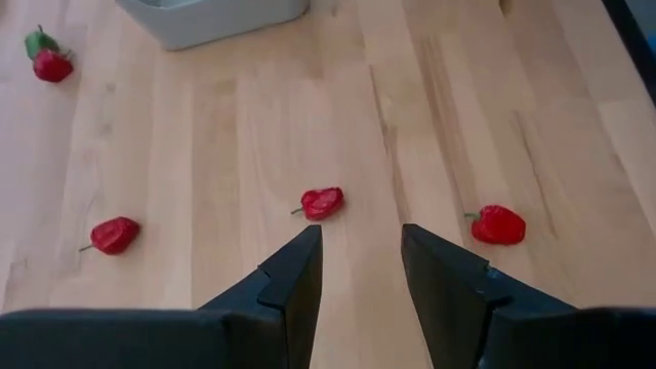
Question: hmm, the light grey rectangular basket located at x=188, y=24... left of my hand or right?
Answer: left

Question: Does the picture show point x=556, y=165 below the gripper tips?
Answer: no

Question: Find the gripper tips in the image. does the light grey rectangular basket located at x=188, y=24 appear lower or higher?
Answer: higher

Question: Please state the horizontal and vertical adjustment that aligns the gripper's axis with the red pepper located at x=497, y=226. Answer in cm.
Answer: right by 11.5 centimeters, then down by 5.6 centimeters

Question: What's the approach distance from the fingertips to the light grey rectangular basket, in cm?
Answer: 27.8 centimeters

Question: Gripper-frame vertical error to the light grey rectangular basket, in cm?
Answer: up by 9.9 centimeters

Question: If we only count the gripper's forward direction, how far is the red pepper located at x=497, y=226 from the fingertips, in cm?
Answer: 12.8 centimeters

